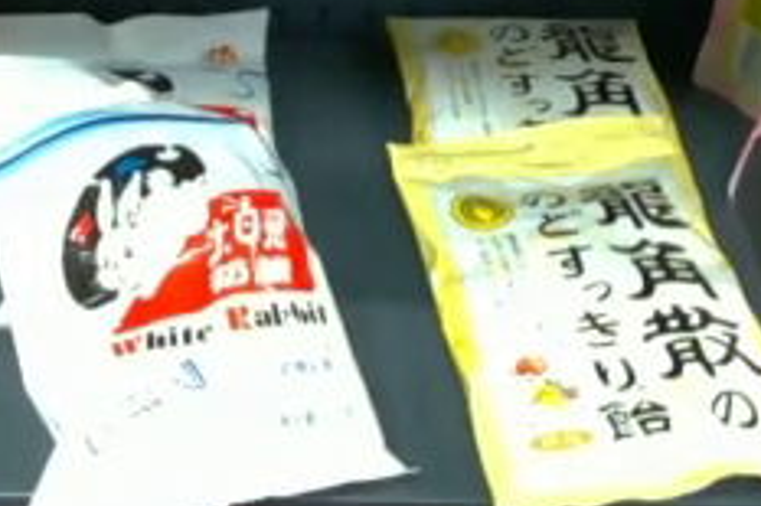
Query: Jaw opening for the yellow lozenge bag near (599, 315)? (in millimetres) A rough figure will do.
Result: 107mm
Query: Along the viewing direction, how far away is the white candy bag near (174, 262)? (in millimetres) A rough figure will do.
Result: 356mm
Query: I want to know how far the white candy bag near (174, 262) is from the yellow lozenge bag near (599, 315). (in millimetres) A rough figure will do.
Result: 146mm
